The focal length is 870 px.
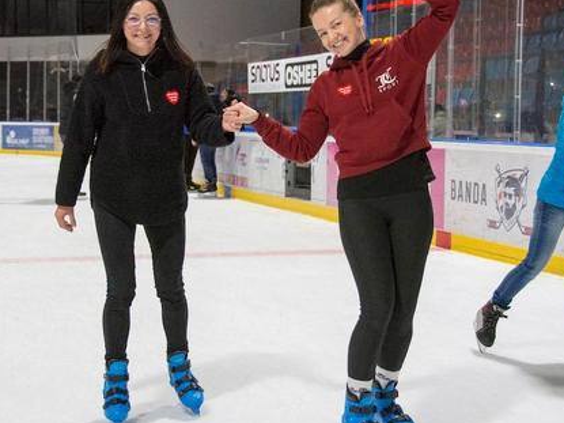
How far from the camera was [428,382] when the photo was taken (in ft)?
10.7

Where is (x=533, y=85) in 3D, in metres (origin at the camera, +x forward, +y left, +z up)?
(6.35, -1.83, 0.92)

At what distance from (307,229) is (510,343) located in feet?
14.5

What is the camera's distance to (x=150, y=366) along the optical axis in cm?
343

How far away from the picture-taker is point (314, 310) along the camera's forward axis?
4572 mm

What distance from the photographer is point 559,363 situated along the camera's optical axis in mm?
3593

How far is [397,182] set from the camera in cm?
238

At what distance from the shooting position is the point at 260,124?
2.53 m

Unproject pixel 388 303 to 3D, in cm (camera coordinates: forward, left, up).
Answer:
(242, -29, -25)

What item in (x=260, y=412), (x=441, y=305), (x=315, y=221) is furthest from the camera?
(x=315, y=221)

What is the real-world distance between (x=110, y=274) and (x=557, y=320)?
101 inches

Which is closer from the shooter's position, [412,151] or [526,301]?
[412,151]

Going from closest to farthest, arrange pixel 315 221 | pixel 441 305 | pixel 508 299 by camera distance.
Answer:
pixel 508 299, pixel 441 305, pixel 315 221

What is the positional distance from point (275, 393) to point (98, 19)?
20919mm

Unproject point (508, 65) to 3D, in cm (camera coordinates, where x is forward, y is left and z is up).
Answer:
(664, -173, 111)

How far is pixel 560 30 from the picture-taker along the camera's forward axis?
612 cm

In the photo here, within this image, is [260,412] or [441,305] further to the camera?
[441,305]

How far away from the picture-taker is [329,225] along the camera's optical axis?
8683 mm

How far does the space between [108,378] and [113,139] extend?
0.76m

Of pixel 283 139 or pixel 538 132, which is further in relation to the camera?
pixel 538 132

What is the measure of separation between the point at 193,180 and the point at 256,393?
9.73 m

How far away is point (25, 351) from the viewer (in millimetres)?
3647

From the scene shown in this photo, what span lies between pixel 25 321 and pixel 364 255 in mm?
2336
